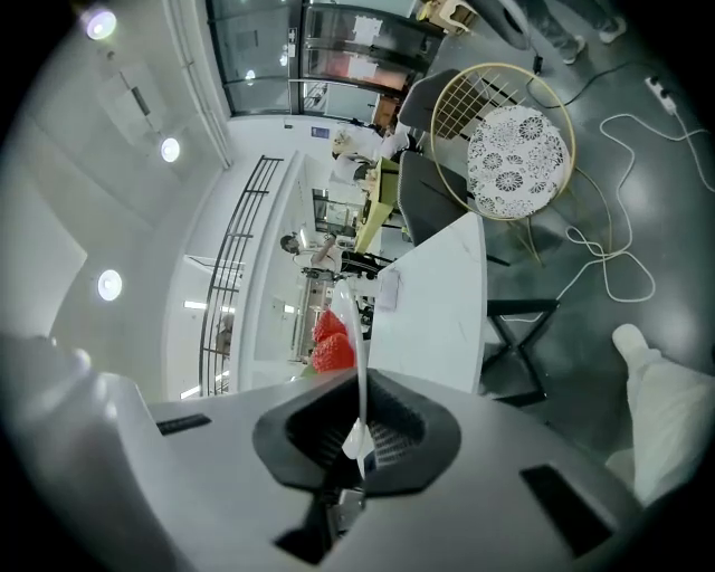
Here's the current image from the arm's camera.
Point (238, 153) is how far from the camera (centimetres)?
It's 365.8 cm away.
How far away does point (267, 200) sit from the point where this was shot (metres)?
Estimated at 3.435 m.
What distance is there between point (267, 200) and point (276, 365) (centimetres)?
My estimate is 364.7 cm.
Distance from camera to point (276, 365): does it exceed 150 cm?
Yes
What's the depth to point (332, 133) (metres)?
The camera is 3.433 m from point (332, 133).
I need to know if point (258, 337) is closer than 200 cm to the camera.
No
